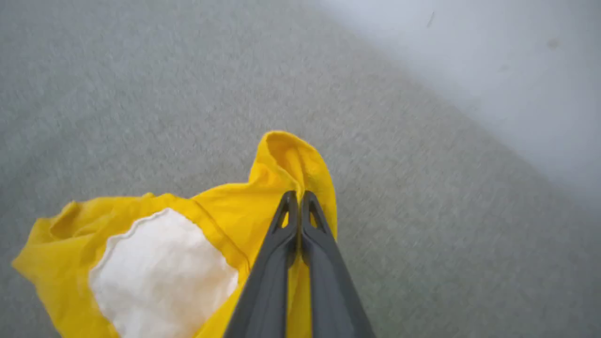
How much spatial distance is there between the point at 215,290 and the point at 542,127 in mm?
385

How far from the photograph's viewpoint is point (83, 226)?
0.13 metres

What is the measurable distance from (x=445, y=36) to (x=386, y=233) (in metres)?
0.28

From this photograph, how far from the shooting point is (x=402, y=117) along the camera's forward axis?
0.22 metres

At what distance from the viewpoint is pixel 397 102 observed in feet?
0.74

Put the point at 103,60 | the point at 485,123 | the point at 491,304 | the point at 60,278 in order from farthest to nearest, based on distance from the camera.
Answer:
the point at 485,123, the point at 103,60, the point at 491,304, the point at 60,278

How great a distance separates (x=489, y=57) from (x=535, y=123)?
99mm

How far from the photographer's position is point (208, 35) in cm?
23.6

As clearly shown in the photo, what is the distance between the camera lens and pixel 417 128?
21.2 centimetres

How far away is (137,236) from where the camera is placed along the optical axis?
0.11 meters

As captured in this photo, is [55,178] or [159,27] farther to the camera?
[159,27]

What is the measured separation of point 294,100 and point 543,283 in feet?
0.79

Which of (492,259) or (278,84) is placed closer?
(492,259)

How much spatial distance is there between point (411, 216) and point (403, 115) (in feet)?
0.32

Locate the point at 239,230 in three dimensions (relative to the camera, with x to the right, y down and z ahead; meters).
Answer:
(-0.027, 0.029, 0.108)

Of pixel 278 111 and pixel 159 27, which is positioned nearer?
pixel 278 111

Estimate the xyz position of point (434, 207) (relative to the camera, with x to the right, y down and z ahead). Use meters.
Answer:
(0.105, 0.031, 0.177)

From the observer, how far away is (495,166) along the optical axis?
0.674 ft

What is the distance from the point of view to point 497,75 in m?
0.27

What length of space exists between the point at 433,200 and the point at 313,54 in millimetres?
181

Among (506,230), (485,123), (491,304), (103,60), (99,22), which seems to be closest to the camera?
(491,304)

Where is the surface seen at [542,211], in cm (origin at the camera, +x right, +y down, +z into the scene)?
(21.0, 3.7, 18.9)

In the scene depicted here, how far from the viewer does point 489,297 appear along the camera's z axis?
15.3cm
